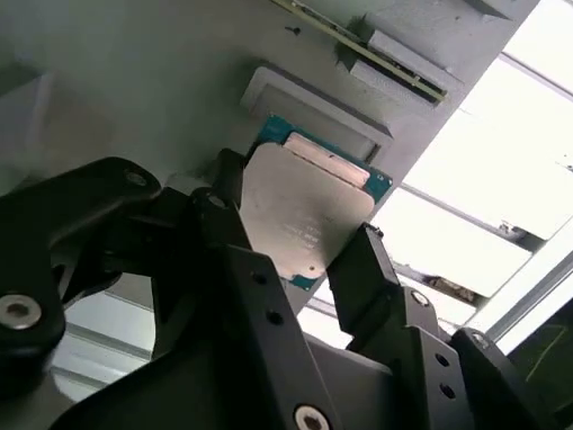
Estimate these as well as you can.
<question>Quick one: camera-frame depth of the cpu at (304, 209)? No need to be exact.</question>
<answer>Approximately 15 cm.</answer>
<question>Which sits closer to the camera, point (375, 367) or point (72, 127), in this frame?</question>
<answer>Point (375, 367), I think.</answer>
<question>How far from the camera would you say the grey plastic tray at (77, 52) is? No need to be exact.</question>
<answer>Roughly 16 cm.</answer>
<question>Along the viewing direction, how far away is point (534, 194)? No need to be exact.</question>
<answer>Its depth is about 20 cm.</answer>
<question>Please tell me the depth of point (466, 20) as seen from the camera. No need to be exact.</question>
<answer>About 16 cm.</answer>
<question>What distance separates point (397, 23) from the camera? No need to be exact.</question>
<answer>That's 16 cm.</answer>
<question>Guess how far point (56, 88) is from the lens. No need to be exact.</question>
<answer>I'd estimate 17 cm.</answer>
